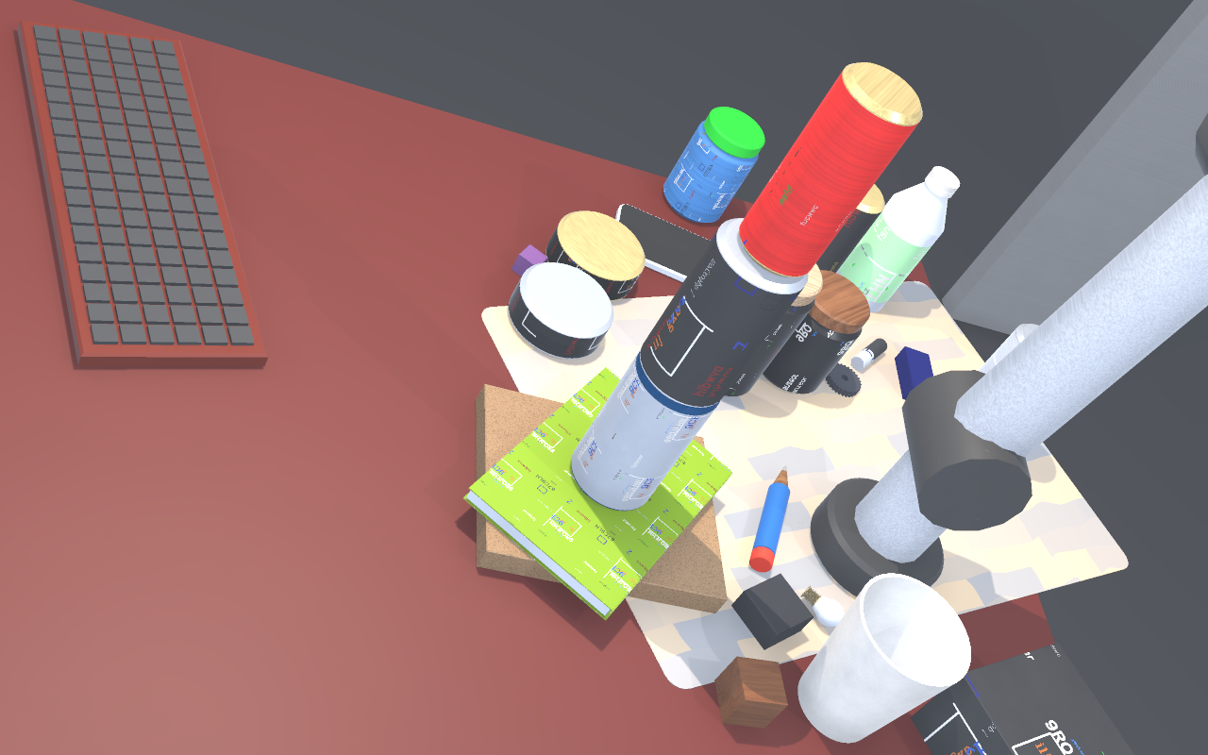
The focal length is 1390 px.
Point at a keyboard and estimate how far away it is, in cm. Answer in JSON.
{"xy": [136, 203], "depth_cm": 104.7}
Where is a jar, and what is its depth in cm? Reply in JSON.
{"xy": [713, 164], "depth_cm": 131.6}
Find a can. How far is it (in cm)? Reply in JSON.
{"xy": [561, 310], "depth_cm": 114.2}
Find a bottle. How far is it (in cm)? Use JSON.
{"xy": [899, 237], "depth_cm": 132.7}
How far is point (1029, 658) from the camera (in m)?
1.054
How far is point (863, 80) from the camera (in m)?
0.790
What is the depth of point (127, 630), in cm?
83.8
